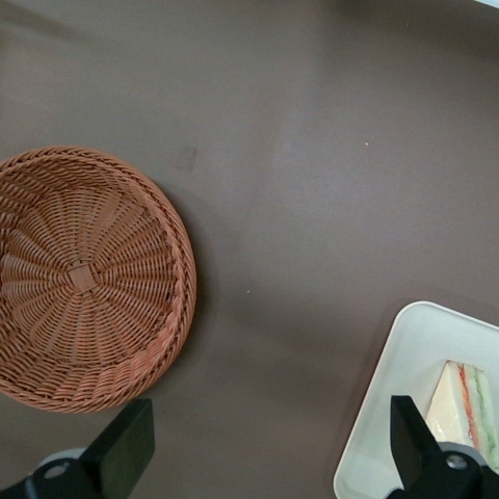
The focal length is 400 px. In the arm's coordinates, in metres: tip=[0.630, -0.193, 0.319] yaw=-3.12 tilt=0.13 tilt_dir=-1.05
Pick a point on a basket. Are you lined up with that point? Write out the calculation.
Basket: pixel (72, 274)
Where the gripper would land: (304, 284)
Offset right in the image ≈ -0.282 m
Offset up in the image ≈ 0.014 m
Image right, in the arm's axes = (cos(yaw), sin(yaw)) = (cos(-3.12), sin(-3.12)) = (-1.000, -0.022)
Image up, in the arm's axes = (-sin(yaw), cos(yaw)) = (0.022, -1.000)
Move = offset right × image right + offset up × image up = -0.282 × (-1.000, -0.022) + 0.014 × (0.022, -1.000) = (0.282, -0.008) m
New position = tip + move = (0.630, -0.193) + (0.282, -0.008) = (0.912, -0.201) m
Length of the move = √(0.282² + (-0.008)²) = 0.282 m
Lined up (within 0.02 m)? 0.282 ≥ 0.02, so no
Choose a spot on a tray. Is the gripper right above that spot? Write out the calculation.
Tray: pixel (400, 364)
Where the gripper would land: (304, 284)
Offset right in the image ≈ 0.113 m
Offset up in the image ≈ -0.094 m
Image right, in the arm's axes = (cos(yaw), sin(yaw)) = (cos(-3.12), sin(-3.12)) = (-1.000, -0.022)
Image up, in the arm's axes = (-sin(yaw), cos(yaw)) = (0.022, -1.000)
Move = offset right × image right + offset up × image up = 0.113 × (-1.000, -0.022) + (-0.094) × (0.022, -1.000) = (-0.115, 0.092) m
New position = tip + move = (0.630, -0.193) + (-0.115, 0.092) = (0.515, -0.101) m
Length of the move = √((-0.115)² + 0.092²) = 0.147 m
Lined up (within 0.02 m)? 0.147 ≥ 0.02, so no
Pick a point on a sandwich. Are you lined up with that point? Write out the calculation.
Sandwich: pixel (468, 404)
Where the gripper would land: (304, 284)
Offset right in the image ≈ 0.176 m
Offset up in the image ≈ -0.124 m
Image right, in the arm's axes = (cos(yaw), sin(yaw)) = (cos(-3.12), sin(-3.12)) = (-1.000, -0.022)
Image up, in the arm's axes = (-sin(yaw), cos(yaw)) = (0.022, -1.000)
Move = offset right × image right + offset up × image up = 0.176 × (-1.000, -0.022) + (-0.124) × (0.022, -1.000) = (-0.179, 0.120) m
New position = tip + move = (0.630, -0.193) + (-0.179, 0.120) = (0.451, -0.073) m
Length of the move = √((-0.179)² + 0.120²) = 0.216 m
Lined up (within 0.02 m)? 0.216 ≥ 0.02, so no
